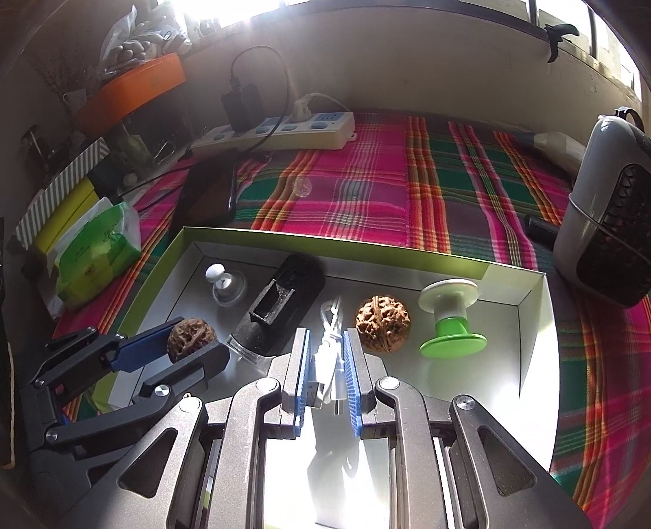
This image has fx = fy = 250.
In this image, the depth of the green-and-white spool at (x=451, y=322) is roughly 10 centimetres.
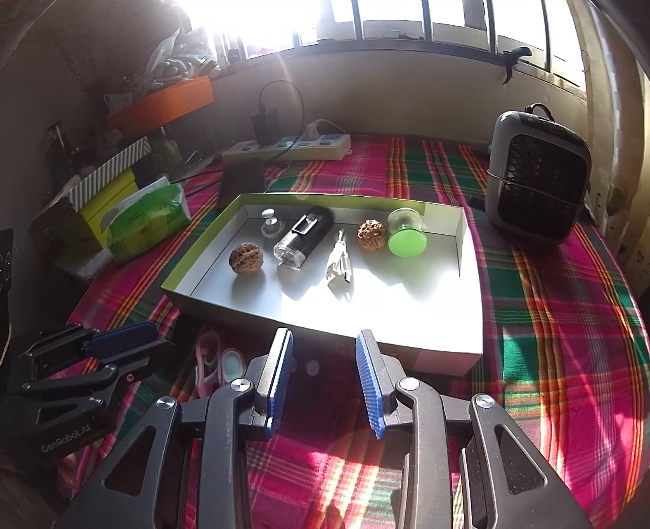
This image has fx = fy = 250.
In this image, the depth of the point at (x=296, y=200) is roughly 26 centimetres.
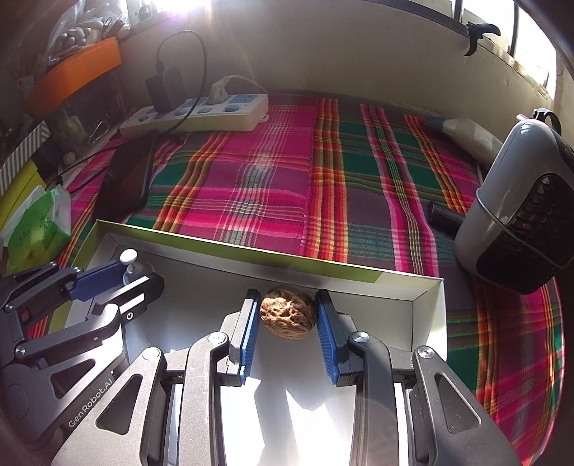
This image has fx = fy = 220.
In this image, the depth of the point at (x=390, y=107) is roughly 29 centimetres.
